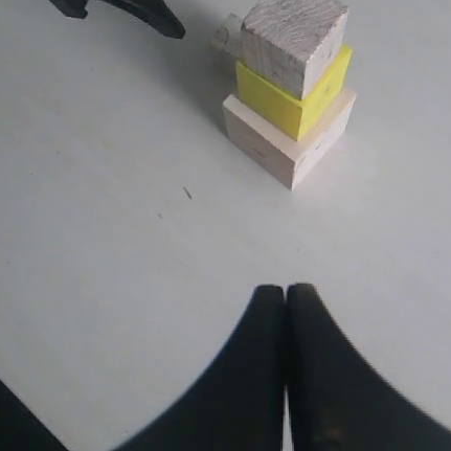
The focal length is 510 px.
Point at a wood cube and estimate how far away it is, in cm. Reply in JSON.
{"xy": [293, 29], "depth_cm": 31.8}
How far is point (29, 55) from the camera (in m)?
0.533
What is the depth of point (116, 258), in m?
0.466
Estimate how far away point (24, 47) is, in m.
0.536
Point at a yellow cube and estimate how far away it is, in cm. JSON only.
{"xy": [293, 115], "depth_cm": 37.6}
